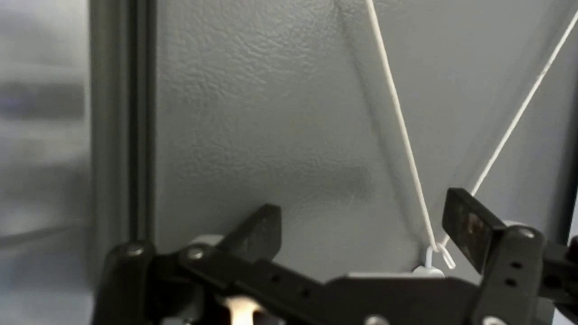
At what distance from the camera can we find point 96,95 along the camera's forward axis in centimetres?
10.4

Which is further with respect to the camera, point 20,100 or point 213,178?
point 213,178

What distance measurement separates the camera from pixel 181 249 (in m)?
0.104

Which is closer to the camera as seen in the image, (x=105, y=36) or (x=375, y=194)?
(x=105, y=36)

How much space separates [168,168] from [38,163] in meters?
0.038

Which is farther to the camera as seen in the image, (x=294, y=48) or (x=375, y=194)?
(x=375, y=194)

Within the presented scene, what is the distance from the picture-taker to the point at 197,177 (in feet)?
0.418

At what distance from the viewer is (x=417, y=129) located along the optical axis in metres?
0.188

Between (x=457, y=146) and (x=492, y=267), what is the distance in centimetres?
13.4

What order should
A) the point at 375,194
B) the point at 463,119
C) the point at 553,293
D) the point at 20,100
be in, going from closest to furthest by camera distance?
the point at 20,100
the point at 553,293
the point at 375,194
the point at 463,119

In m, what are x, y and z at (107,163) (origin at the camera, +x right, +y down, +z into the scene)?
(-0.061, 0.000, 0.109)

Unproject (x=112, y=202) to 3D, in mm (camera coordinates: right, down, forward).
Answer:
(-60, 13, 112)

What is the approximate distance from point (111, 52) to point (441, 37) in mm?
167

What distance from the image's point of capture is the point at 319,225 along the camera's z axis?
162mm

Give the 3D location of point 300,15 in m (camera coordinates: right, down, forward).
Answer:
(0.004, -0.063, 0.140)

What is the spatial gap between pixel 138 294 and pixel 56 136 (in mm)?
55

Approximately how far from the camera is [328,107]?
0.155 metres

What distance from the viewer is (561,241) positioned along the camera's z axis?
0.993ft

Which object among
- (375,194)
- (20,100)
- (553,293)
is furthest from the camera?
(375,194)

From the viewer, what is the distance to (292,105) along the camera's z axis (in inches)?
5.72

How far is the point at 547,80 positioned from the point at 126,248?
11.80 inches

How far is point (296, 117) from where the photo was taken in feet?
0.483
